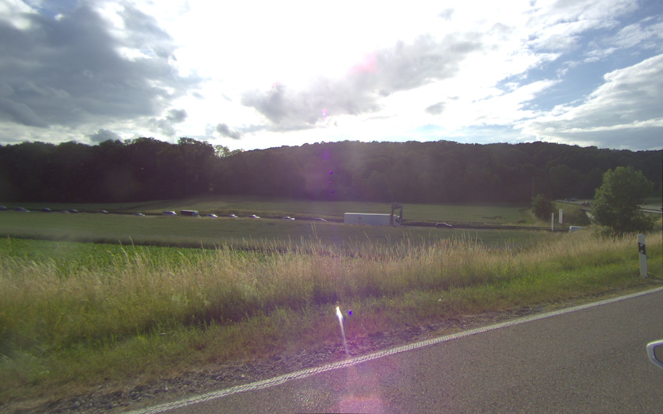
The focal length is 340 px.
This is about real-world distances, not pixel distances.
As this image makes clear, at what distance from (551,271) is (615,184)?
38682 millimetres

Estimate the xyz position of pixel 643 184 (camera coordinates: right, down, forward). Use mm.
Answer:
(33063, -2583, 36277)

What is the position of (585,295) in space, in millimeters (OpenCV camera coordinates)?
(4621, 1523, 6242)

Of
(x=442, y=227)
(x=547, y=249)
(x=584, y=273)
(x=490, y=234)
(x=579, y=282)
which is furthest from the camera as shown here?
(x=442, y=227)

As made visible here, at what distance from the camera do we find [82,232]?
36.5 metres

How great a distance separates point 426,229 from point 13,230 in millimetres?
64948

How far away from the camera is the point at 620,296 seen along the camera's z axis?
620 centimetres

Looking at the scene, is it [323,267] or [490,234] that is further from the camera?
[490,234]

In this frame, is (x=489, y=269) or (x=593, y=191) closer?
(x=489, y=269)

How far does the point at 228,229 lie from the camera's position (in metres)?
68.1

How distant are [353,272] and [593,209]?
43023mm

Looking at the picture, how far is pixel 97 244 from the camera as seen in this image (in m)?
29.2

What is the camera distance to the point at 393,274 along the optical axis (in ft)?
22.2

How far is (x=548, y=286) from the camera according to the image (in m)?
6.55

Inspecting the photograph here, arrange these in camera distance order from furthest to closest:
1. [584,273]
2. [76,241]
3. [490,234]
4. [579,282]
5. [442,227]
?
[442,227], [490,234], [76,241], [584,273], [579,282]

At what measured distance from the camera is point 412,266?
6.99 metres

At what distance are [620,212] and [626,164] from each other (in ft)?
16.6

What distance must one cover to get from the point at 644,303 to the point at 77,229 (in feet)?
156

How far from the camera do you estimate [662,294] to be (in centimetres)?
651

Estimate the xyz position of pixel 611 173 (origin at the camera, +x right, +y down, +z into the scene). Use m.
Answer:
(30.83, -3.85, 37.84)

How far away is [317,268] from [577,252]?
32.9 ft

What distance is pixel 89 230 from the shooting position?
37.9 m

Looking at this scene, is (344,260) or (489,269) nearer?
(344,260)
